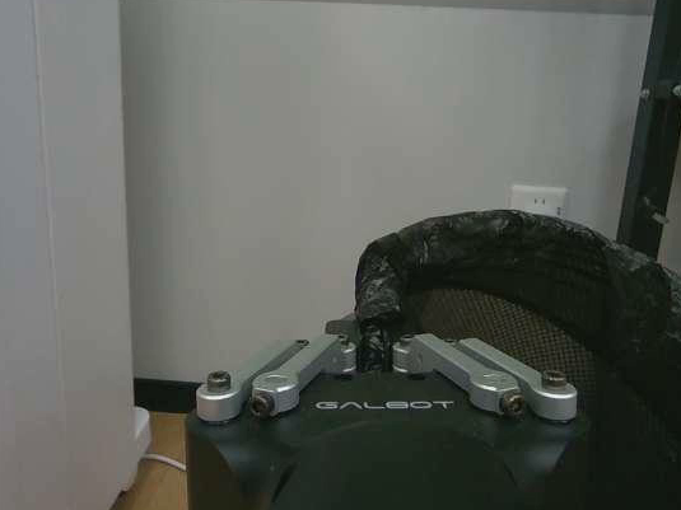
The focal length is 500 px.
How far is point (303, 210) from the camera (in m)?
0.789
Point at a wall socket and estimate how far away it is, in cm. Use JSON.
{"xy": [535, 200], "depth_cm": 75.5}
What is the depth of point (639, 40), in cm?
71.3
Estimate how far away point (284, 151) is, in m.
0.770
